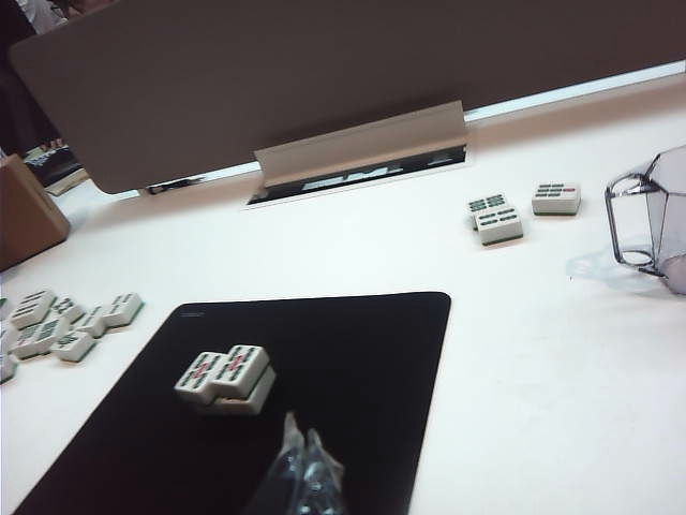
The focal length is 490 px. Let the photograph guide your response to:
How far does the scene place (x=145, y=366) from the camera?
556 millimetres

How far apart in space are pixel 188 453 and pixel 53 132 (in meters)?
1.215

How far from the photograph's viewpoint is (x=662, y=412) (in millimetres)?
324

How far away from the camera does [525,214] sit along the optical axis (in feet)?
1.809

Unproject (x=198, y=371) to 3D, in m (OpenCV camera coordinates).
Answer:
(-0.137, 0.106, 0.446)

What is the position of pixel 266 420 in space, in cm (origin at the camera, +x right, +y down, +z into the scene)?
(-7.3, 14.5, 43.2)

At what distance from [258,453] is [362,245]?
28.7cm

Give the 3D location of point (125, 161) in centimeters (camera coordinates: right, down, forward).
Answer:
(-45.1, -19.1, 99.0)

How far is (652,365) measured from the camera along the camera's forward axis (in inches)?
13.94

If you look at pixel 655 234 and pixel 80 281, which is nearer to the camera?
pixel 655 234

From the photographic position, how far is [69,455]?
1.573ft

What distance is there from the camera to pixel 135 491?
416mm

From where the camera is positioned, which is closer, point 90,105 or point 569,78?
point 569,78

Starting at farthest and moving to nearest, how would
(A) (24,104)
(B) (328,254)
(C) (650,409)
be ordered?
(A) (24,104), (B) (328,254), (C) (650,409)

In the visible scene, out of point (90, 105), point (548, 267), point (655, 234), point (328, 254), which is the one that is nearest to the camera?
point (655, 234)

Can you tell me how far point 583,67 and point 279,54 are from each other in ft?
1.487

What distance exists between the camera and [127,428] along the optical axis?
482mm

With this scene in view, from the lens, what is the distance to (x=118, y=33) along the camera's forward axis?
2.625 ft

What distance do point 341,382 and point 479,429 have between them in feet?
0.427

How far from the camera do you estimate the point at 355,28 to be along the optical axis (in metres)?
0.721

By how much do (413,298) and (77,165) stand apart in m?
1.302

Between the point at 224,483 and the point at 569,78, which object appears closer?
the point at 224,483

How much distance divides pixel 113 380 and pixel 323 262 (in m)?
0.277
